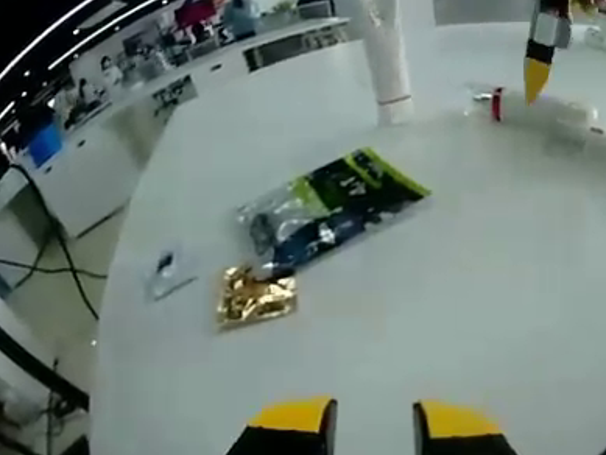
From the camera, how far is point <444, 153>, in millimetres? 306
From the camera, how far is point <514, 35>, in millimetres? 743
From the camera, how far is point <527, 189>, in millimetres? 233
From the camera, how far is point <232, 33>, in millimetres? 3358
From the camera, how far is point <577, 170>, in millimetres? 229
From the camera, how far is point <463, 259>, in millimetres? 204
